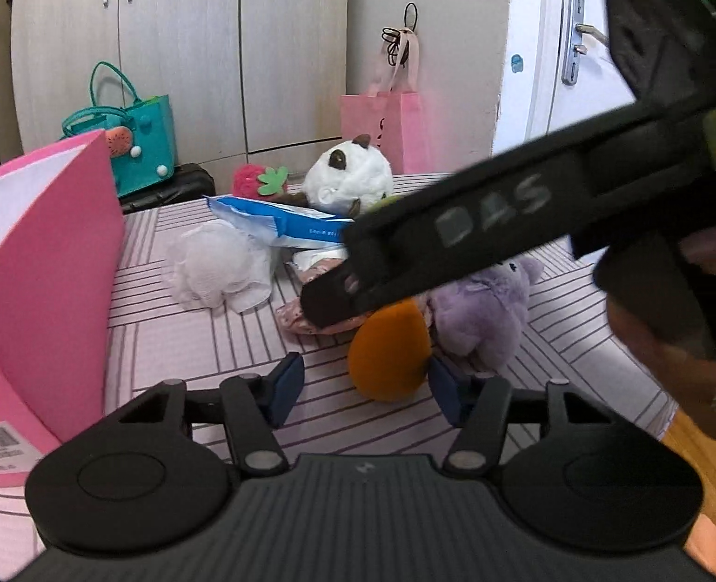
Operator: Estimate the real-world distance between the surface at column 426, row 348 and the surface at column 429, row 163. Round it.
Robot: About 71 centimeters.
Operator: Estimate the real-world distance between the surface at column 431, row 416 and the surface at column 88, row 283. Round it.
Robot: About 22 centimeters.
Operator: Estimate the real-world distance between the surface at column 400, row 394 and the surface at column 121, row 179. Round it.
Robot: About 84 centimeters.
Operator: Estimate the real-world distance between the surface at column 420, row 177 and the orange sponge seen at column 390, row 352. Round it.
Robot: About 35 centimeters.
